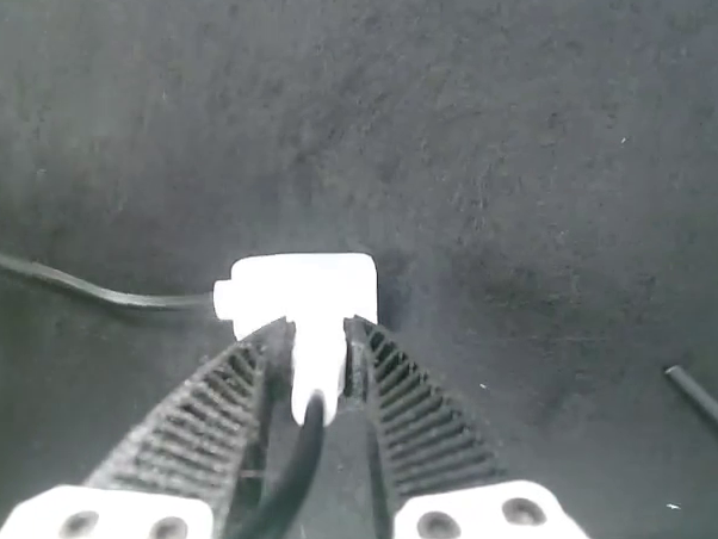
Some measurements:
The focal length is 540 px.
From this vantage point, how far off is the loose thin black stick seen at (703,403)? Answer: 19.4 cm.
At what distance from the camera does the white two-prong plug seen at (317,370) appear? Answer: 12.2 cm.
Would you say point (569,292) is behind point (546,527), depth-wise, from the camera's view? Answer: Yes.
distance from camera to point (366,246)? Answer: 20.0 cm.
I'm wondering how far point (581,68) is from the white two-prong plug seen at (317,370). Answer: 14.9 cm.
Work out how far point (495,389) is from the camera's viewpoint. Answer: 19.8 cm.
Not the pixel distance, the real one: how far is point (495,389) from the loose thin black stick seen at (703,403)? Answer: 7.2 cm.
So how far away from us is point (189,194) in this picture? Answer: 20.3 cm.
